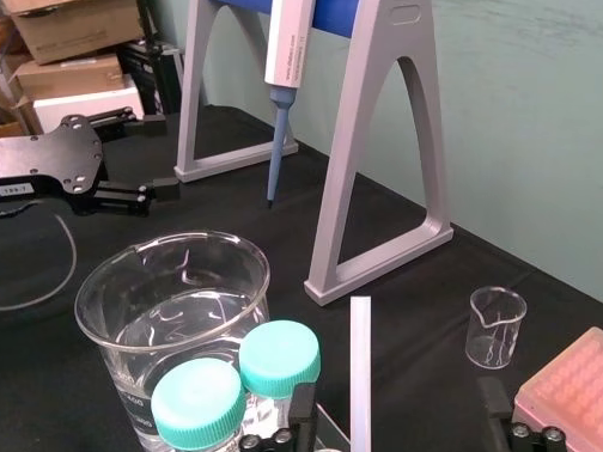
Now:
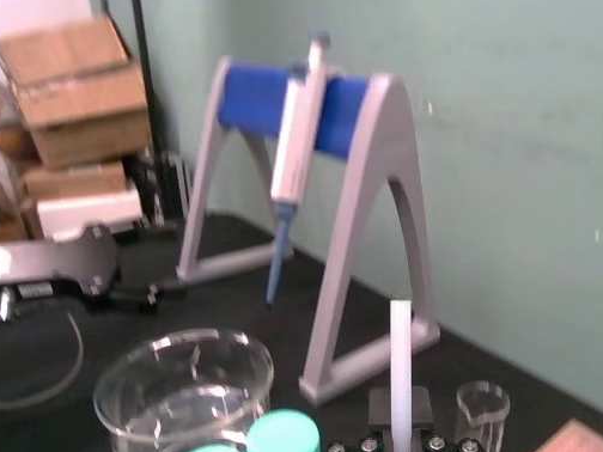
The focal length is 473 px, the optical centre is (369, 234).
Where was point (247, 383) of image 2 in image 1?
[243, 287]
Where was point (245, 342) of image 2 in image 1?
[238, 245]
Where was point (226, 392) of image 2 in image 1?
[222, 297]
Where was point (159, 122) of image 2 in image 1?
[150, 7]
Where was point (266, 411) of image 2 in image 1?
[265, 317]
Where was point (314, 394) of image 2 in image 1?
[319, 294]
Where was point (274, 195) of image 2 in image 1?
[269, 79]
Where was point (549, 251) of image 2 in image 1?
[573, 147]
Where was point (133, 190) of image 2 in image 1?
[132, 87]
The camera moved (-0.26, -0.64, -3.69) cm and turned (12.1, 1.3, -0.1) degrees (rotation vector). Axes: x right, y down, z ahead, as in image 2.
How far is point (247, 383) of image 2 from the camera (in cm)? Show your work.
Same point in image 1: (243, 287)
Lens distortion: small
With the camera's turn undone = (243, 287) rotated by (-12.1, -1.3, 0.1) degrees = (225, 393)
Parallax in x = 225 - 247 = -22 px
Pixels from centre = 225 - 369 = -144 px
Depth = (focal length * move right - pixels from centre * move ahead) / parallax = (473 * (-0.26) - (-144) * (-3.69)) / (-22) = (-122.98 - 531.36) / (-22) = -654.34 / (-22) = 29.7 cm
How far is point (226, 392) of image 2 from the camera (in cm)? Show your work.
Same point in image 1: (222, 297)
Lens distortion: small
With the camera's turn undone = (222, 297) rotated by (-12.1, -1.3, 0.1) degrees = (202, 404)
Parallax in x = 202 - 226 = -24 px
Pixels from centre = 202 - 369 = -167 px
Depth = (focal length * move right - pixels from centre * move ahead) / parallax = (473 * (-0.26) - (-167) * (-3.69)) / (-24) = (-122.98 - 616.23) / (-24) = -739.21 / (-24) = 30.8 cm
